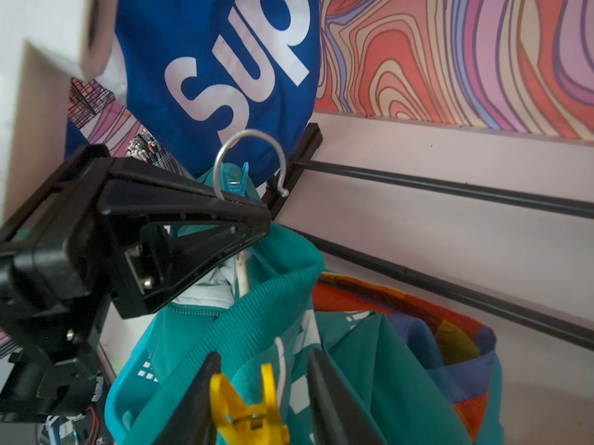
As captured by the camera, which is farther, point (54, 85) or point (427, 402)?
point (427, 402)

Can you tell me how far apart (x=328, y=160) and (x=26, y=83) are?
0.537 meters

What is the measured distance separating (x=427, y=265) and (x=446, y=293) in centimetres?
5.4

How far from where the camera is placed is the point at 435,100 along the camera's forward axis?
1.809ft

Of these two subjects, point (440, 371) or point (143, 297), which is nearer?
point (143, 297)

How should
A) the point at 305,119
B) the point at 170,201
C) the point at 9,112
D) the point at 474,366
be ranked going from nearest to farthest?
the point at 9,112 → the point at 170,201 → the point at 474,366 → the point at 305,119

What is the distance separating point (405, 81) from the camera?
555mm

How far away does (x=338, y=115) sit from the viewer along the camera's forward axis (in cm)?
67.2

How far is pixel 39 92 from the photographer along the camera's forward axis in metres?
0.071

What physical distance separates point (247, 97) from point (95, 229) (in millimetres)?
285

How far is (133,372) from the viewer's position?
0.992 ft

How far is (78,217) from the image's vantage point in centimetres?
8.2

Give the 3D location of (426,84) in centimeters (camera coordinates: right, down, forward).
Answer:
(25.2, -25.7, 53.9)

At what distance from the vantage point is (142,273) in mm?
117

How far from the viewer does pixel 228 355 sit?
0.111 meters

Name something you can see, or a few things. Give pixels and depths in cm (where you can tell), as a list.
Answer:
- yellow clothespin (247, 413): 7.8 cm
- rainbow jacket (439, 338): 23.7 cm
- teal jacket (265, 278)

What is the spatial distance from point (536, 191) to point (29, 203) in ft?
1.869

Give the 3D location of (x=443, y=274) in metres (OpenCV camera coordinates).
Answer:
(0.202, 0.069, 0.385)
